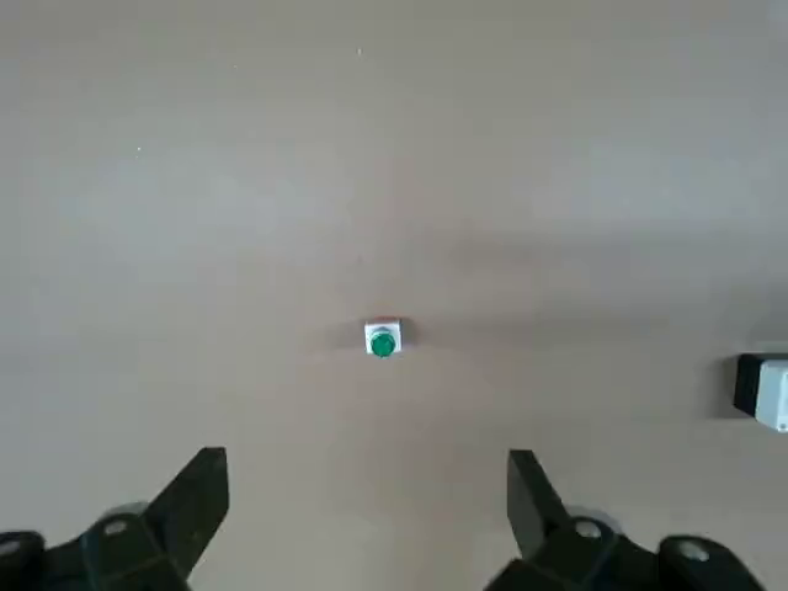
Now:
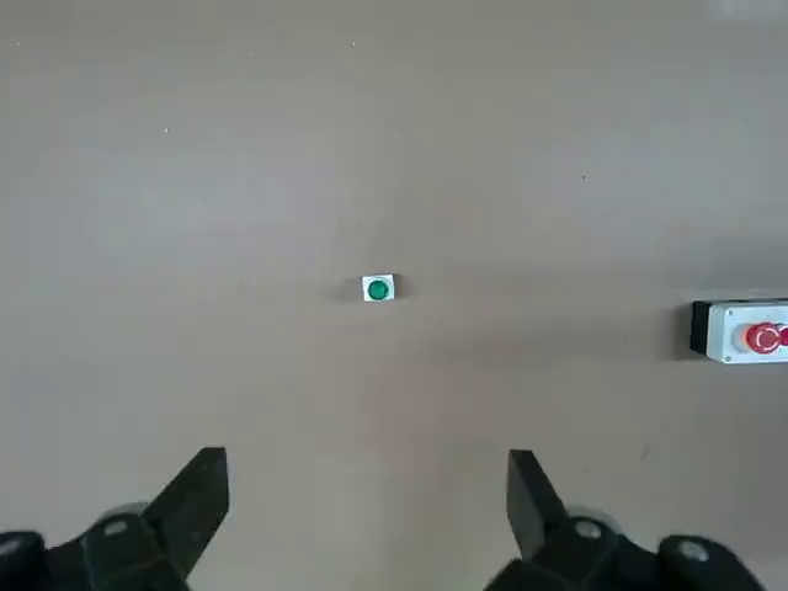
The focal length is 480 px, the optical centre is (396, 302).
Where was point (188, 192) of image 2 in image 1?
[165, 224]
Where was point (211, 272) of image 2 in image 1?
[190, 315]
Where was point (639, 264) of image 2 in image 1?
[681, 312]
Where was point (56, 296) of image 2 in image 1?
[11, 339]
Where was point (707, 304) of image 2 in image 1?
[758, 360]
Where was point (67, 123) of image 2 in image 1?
[22, 142]
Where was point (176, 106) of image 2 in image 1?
[150, 124]
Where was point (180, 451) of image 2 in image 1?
hidden
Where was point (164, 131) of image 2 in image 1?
[136, 152]
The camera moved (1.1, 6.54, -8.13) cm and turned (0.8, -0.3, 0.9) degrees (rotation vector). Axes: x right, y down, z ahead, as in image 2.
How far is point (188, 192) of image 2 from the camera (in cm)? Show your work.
Same point in image 1: (165, 224)
Lens distortion: small
Without the rotation = (165, 224) rotated by (-0.8, 0.3, -0.9) degrees = (167, 235)
Shift in y = 235 - 192 = 43 px
Pixels from centre = 235 - 302 = -67 px
Depth = (focal length × move down - pixels from centre × move ahead) / shift = (480 × 6.54 - (-67) × (-8.13)) / 43 = (3139.2 - 544.71) / 43 = 2594.49 / 43 = 60.3 cm
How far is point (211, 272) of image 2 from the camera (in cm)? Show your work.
Same point in image 1: (190, 315)
Lens distortion: small
Without the rotation = (190, 315) rotated by (-0.8, 0.3, -0.9) degrees = (193, 325)
Shift in y = 325 - 272 = 53 px
Pixels from centre = 325 - 302 = 23 px
Depth = (focal length × move down - pixels from centre × move ahead) / shift = (480 × 6.54 - 23 × (-8.13)) / 53 = (3139.2 - (-186.99)) / 53 = 3326.19 / 53 = 62.8 cm
